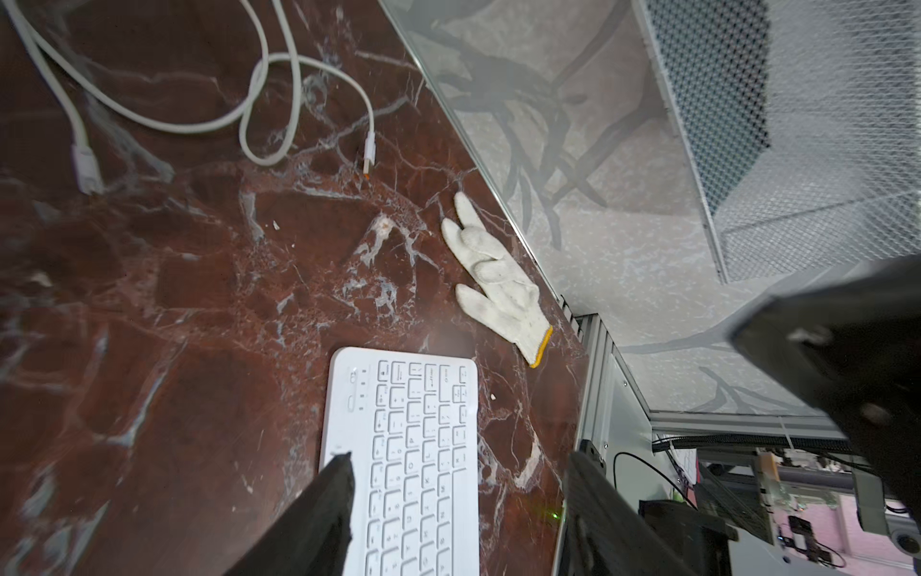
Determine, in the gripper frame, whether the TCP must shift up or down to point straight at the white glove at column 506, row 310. Down.
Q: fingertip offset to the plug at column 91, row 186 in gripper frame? 17.9 centimeters left, 5.8 centimeters up, 9.8 centimeters forward.
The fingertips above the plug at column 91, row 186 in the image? Nope.
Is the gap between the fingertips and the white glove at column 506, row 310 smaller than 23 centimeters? Nope.
